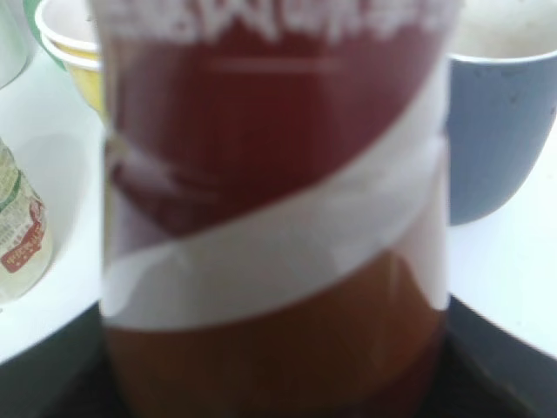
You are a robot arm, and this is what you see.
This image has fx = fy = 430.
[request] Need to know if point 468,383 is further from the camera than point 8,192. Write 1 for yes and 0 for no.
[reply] 0
